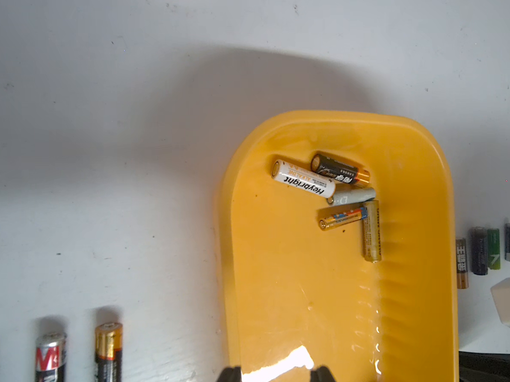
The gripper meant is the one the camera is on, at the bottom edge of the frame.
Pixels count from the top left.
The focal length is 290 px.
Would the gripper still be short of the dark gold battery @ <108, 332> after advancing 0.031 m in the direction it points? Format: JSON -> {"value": true}
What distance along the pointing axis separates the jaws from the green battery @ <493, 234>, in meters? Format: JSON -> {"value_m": 0.217}
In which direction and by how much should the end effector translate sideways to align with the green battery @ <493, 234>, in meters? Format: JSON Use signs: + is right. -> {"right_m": 0.243}
